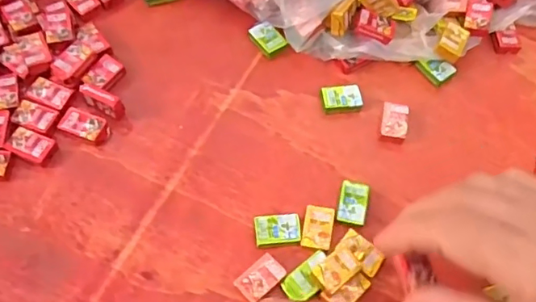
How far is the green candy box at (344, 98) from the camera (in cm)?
34.6
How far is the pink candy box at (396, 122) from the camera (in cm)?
34.0
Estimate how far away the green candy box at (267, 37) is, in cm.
36.4
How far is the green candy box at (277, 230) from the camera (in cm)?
30.3
